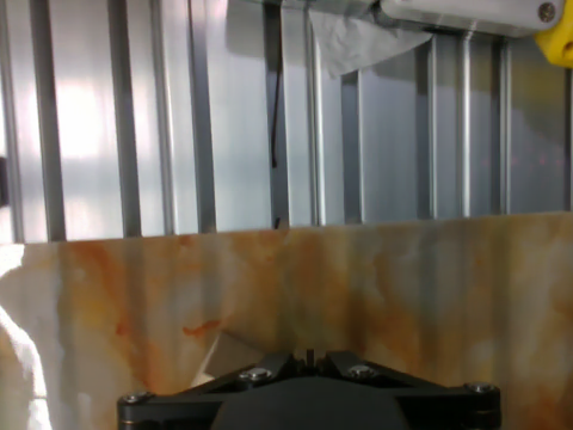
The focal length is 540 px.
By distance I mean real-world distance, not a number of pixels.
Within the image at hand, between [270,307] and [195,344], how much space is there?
0.05 metres

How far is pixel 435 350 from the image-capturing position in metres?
0.30

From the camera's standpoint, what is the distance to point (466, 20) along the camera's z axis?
223 millimetres

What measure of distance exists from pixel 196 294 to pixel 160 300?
2.0cm

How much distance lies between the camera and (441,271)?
292 millimetres

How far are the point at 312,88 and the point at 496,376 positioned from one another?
0.19 metres

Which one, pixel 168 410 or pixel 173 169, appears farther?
pixel 173 169

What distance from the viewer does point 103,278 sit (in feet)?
0.98

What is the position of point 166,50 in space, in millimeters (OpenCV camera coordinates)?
(-62, -86, 286)

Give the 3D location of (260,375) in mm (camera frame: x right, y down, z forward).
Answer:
(-6, 39, 131)

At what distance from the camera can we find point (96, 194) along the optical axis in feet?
0.97

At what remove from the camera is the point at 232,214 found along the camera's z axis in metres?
0.29

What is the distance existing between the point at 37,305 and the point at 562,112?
11.86 inches

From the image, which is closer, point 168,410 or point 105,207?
point 168,410

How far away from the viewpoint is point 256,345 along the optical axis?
0.30 meters

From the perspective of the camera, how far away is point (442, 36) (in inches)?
11.05

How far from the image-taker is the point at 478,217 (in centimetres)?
28.9

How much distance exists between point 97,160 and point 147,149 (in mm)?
27

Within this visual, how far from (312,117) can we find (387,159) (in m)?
0.05

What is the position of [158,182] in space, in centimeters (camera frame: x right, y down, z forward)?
(-6.9, -1.8, 29.4)

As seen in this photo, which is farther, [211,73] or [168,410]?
[211,73]
